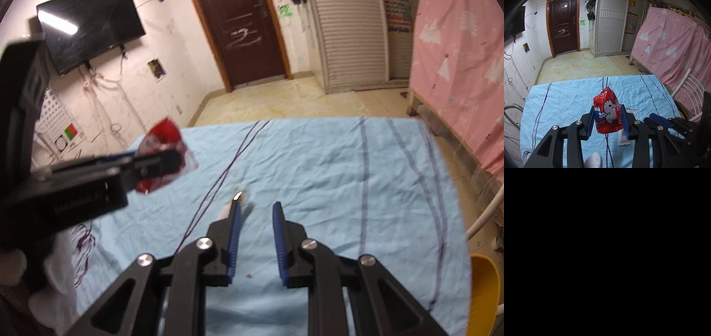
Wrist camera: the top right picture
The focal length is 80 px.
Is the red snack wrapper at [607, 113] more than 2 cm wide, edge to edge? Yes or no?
Yes.

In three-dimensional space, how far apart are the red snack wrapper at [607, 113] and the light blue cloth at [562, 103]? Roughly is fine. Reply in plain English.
~17 cm

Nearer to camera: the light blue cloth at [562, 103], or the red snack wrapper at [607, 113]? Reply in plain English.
The red snack wrapper, it seems.

